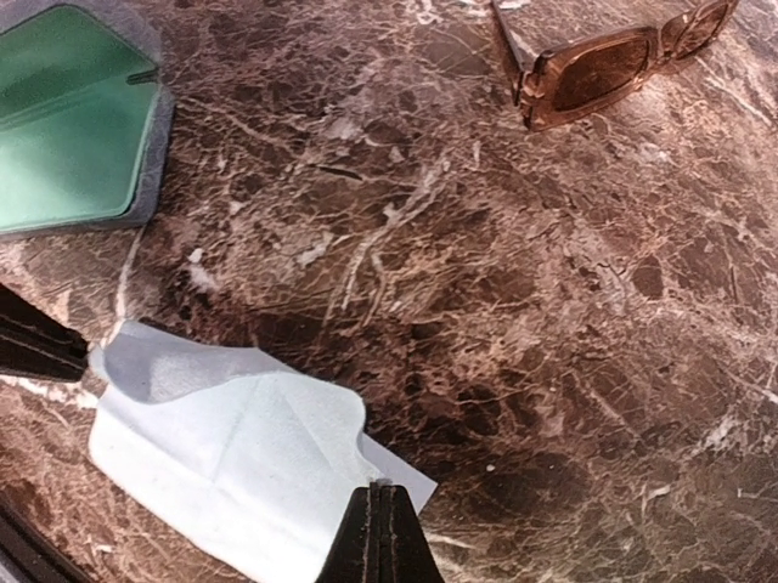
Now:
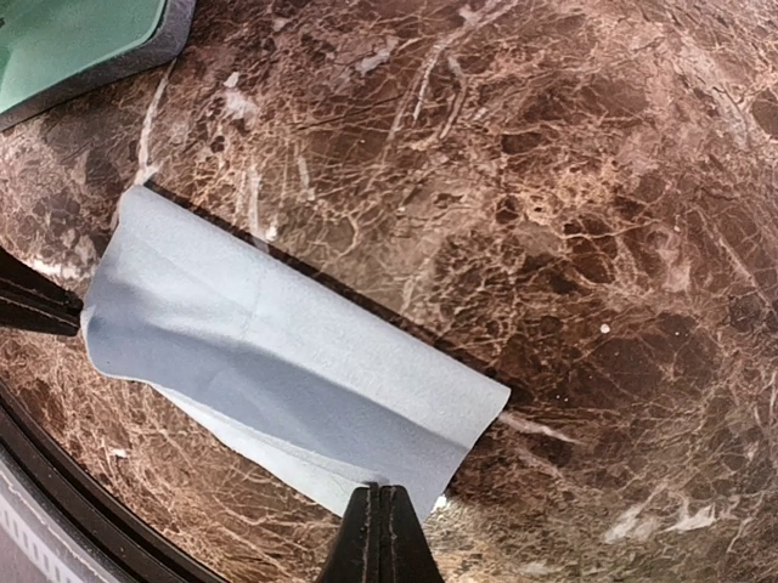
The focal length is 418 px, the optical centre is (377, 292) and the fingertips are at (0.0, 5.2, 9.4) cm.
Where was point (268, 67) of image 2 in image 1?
[225, 249]
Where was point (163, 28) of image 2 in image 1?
[136, 204]
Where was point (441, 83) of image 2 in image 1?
[365, 278]
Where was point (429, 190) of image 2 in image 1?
[353, 368]
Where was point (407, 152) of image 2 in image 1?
[337, 337]
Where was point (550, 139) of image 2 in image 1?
[450, 326]
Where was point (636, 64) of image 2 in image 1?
[529, 253]
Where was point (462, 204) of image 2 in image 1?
[378, 380]
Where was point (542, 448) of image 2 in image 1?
[445, 552]
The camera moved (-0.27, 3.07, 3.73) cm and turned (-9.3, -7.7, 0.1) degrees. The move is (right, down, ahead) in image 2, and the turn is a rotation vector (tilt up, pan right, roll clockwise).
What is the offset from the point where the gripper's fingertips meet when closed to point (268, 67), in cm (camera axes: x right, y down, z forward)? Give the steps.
In image 1: (225, 249)
Lens distortion: too large to triangulate
Depth by eye ≈ 11.7 cm
Right of the camera ≈ -3.5 cm
Down from the camera ≈ -7.2 cm
From the fingertips = (right, down, depth) − fingertips = (-3.5, -7.2, 11.7) − (0.0, 5.2, 9.4) = (-3.5, -12.4, 2.3) cm
If I closed now, would that point be between the fingertips? no
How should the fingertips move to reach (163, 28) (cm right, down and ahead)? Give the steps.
In image 1: (136, 204)
Lens distortion: too large to triangulate
Depth by eye ≈ 10.7 cm
Right of the camera ≈ -7.1 cm
Down from the camera ≈ -8.8 cm
From the fingertips = (right, down, depth) − fingertips = (-7.1, -8.8, 10.7) − (0.0, 5.2, 9.4) = (-7.1, -14.0, 1.3) cm
If I closed now, would that point be between the fingertips? no
